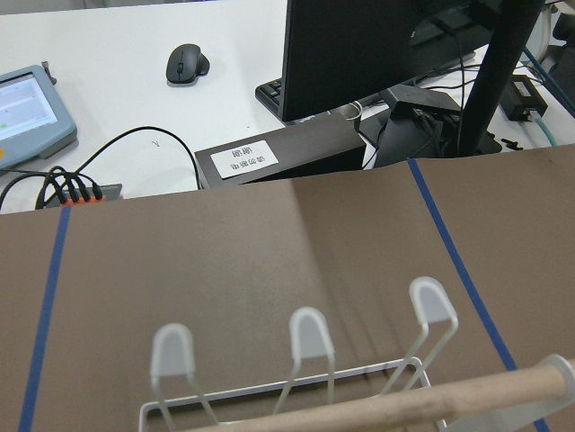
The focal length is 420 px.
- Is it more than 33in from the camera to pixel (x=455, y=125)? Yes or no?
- no
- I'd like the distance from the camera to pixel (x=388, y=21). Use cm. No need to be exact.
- 46cm
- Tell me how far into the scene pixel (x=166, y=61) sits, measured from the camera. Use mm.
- 817mm
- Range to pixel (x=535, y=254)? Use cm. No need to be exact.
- 43cm
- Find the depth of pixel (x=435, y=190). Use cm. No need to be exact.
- 48cm
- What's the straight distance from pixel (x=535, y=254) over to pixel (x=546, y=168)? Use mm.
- 137mm
